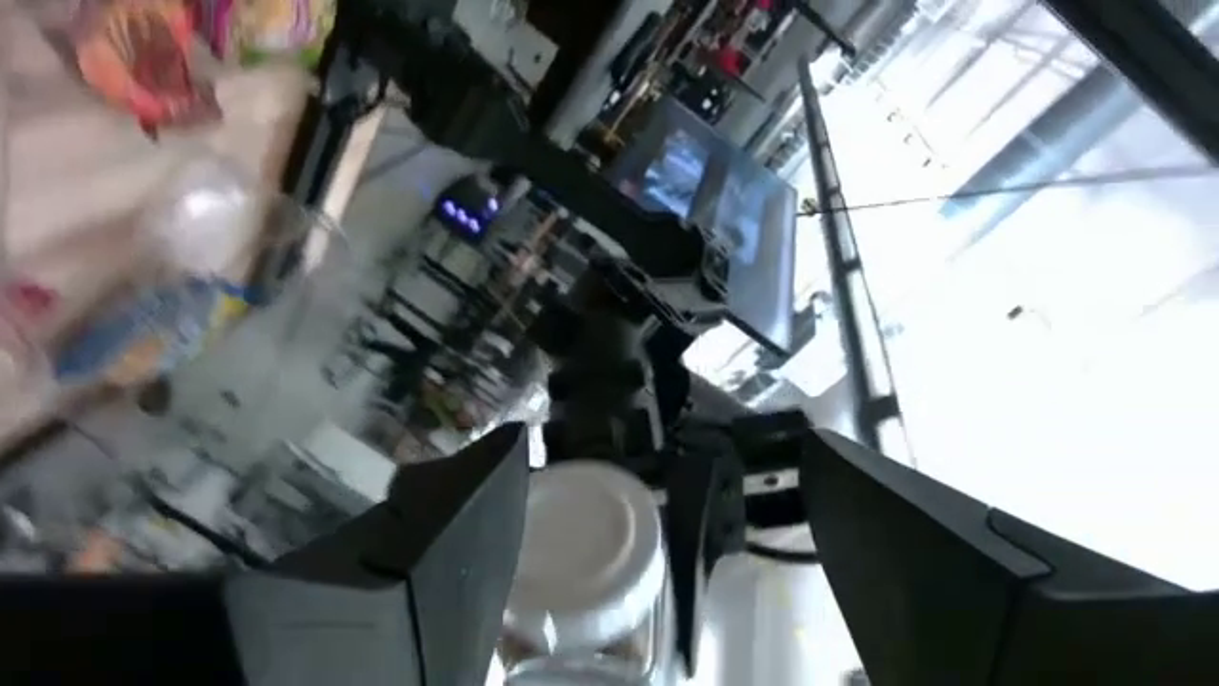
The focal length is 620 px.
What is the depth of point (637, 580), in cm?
13.8
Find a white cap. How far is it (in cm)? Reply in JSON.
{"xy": [591, 568], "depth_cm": 13.8}
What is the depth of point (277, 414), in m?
4.638
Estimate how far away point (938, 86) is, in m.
4.041
